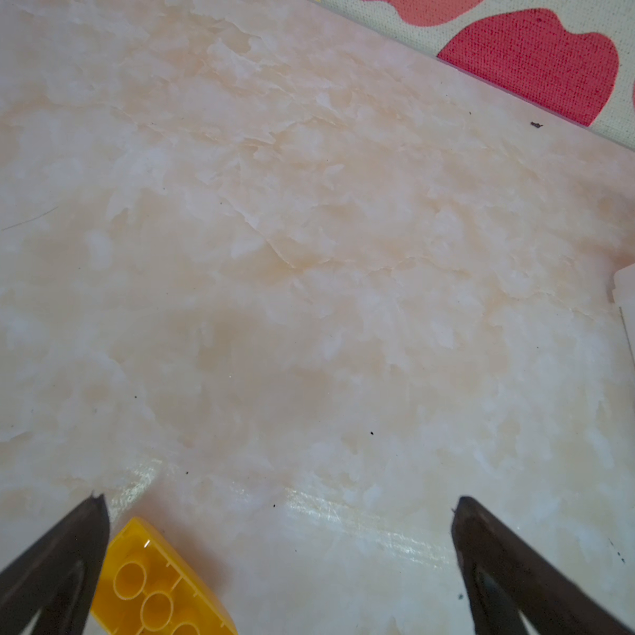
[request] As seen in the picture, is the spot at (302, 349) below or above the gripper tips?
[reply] Above.
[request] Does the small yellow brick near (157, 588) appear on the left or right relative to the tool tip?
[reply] Left.
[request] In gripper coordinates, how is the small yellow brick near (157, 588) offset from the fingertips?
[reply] 0.051 m to the left, 0.078 m down and 0.025 m forward.
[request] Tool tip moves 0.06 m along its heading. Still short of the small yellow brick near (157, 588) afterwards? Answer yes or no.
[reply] No.
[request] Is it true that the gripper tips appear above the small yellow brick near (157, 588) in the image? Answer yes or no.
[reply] Yes.
